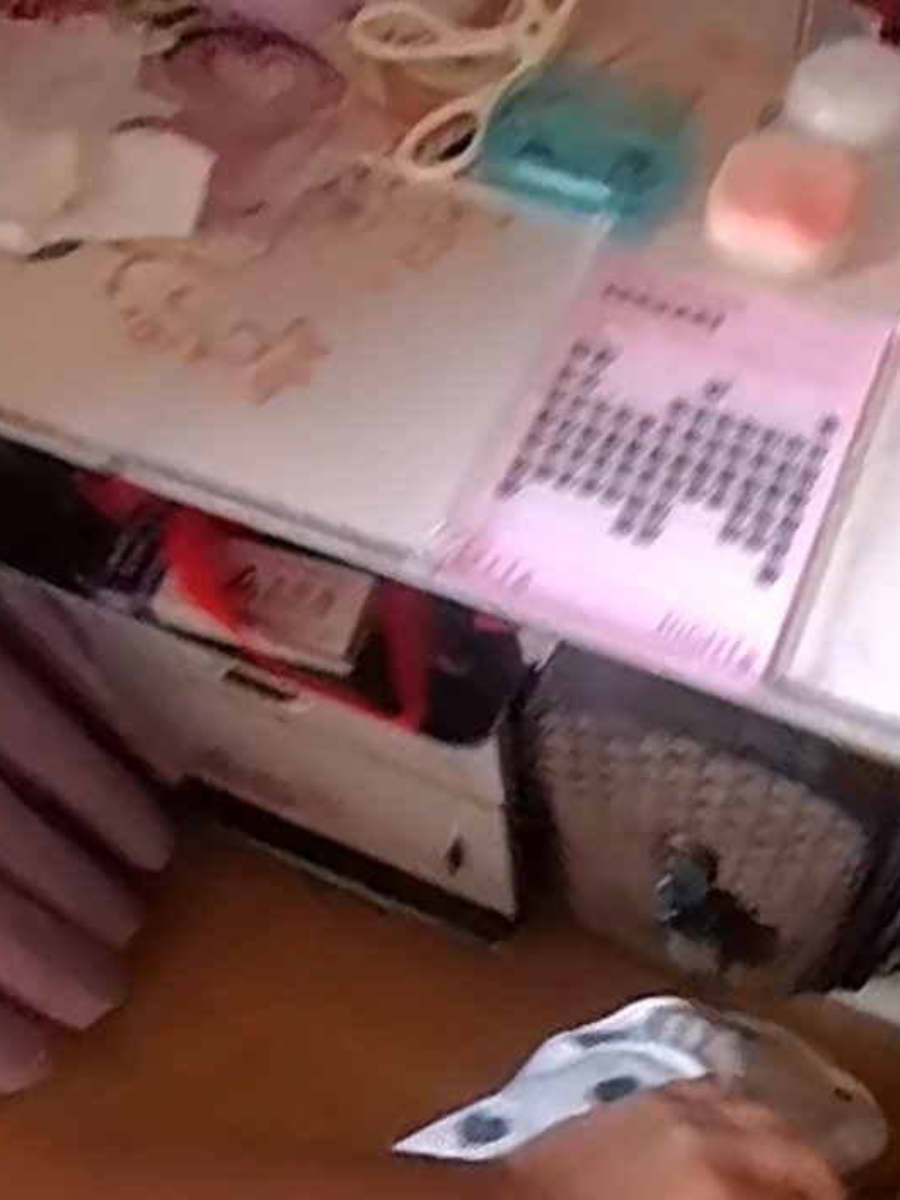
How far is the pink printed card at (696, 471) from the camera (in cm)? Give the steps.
Endpoints: (731, 280), (597, 642)
Actual size ≈ 11.8 cm
Size in pixels = √((731 − 597)² + (642 − 280)²) = 386 px
Focal length ≈ 1260 px
Distance from the camera = focal length × actual size ÷ size in pixels = 1260 × 11.8 ÷ 386 = 38.5 cm
